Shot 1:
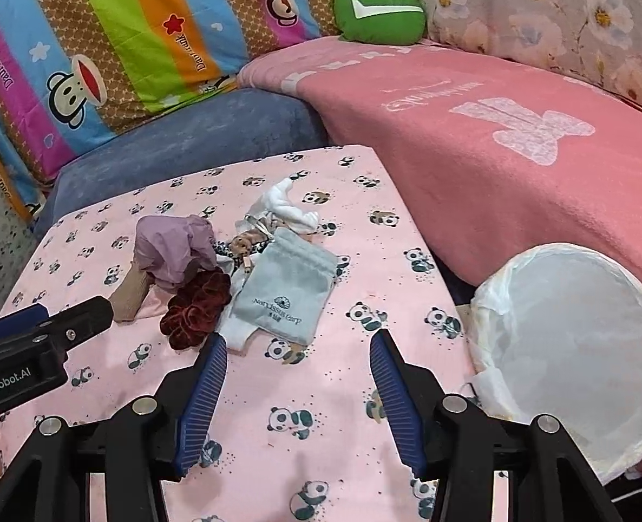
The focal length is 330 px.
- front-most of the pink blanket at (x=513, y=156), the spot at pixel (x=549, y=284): the spot at pixel (x=549, y=284)
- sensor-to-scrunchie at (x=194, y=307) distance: 27.8 cm
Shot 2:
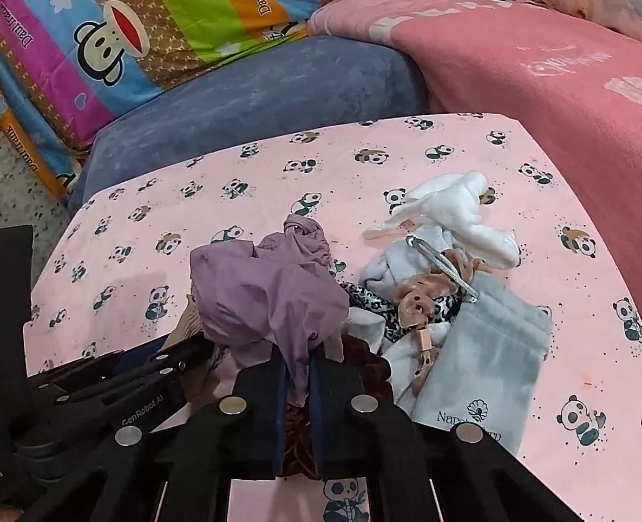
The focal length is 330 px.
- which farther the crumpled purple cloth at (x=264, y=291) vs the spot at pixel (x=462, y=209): the spot at pixel (x=462, y=209)
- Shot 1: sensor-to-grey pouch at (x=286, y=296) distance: 30.2 cm
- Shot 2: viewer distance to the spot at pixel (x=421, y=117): 36.9 cm
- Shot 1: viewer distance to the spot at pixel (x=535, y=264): 30.5 cm
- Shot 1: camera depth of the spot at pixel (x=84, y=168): 71.1 cm
